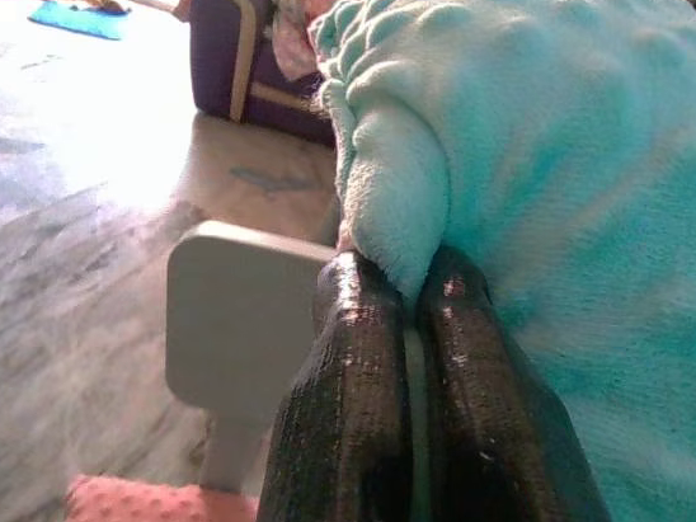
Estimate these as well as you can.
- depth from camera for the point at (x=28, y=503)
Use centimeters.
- 85.0 centimeters
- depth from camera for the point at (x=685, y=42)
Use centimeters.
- 11.1 centimeters
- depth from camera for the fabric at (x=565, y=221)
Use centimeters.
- 9.3 centimeters
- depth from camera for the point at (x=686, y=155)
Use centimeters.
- 9.1 centimeters
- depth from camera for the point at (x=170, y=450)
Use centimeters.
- 95.5 centimeters
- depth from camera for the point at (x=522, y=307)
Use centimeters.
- 9.6 centimeters
